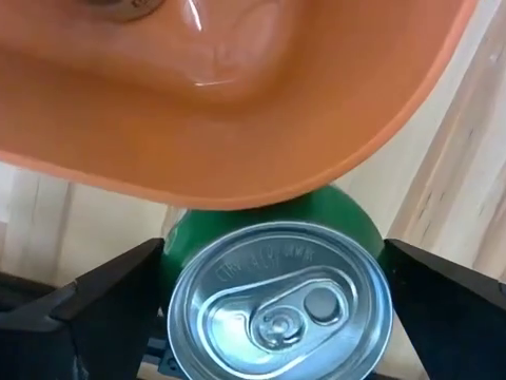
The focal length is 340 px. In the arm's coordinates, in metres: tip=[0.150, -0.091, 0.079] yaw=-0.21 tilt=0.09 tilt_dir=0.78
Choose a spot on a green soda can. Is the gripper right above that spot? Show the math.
Green soda can: at (279, 315)
Going straight down, the gripper lands at: (275, 252)
Error right in the image ~ -0.002 m
Error up in the image ~ -0.006 m
Image right, in the arm's axes = (cos(yaw), sin(yaw)) = (cos(-0.21), sin(-0.21)) = (0.978, -0.208)
Image up, in the arm's axes = (-sin(yaw), cos(yaw)) = (0.208, 0.978)
Move = error right * image right + error up * image up = -0.002 * (0.978, -0.208) + (-0.006) * (0.208, 0.978) = (-0.003, -0.005) m
Goal = tip + move = (0.150, -0.091) + (-0.003, -0.005) = (0.147, -0.096) m
Distance to move = sqrt((-0.003)**2 + (-0.005)**2) = 0.006 m
Lined up (within 0.02 m)? 0.006 < 0.02, so yes
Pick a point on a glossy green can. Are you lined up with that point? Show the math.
Glossy green can: at (324, 207)
Going straight down, the gripper lands at: (275, 252)
Error right in the image ~ 0.011 m
Error up in the image ~ 0.020 m
Image right, in the arm's axes = (cos(yaw), sin(yaw)) = (cos(-0.21), sin(-0.21)) = (0.978, -0.208)
Image up, in the arm's axes = (-sin(yaw), cos(yaw)) = (0.208, 0.978)
Move = error right * image right + error up * image up = 0.011 * (0.978, -0.208) + 0.020 * (0.208, 0.978) = (0.015, 0.017) m
Goal = tip + move = (0.150, -0.091) + (0.015, 0.017) = (0.165, -0.074) m
Distance to move = sqrt(0.015**2 + 0.017**2) = 0.023 m
Lined up (within 0.02 m)? 0.023 >= 0.02, so no
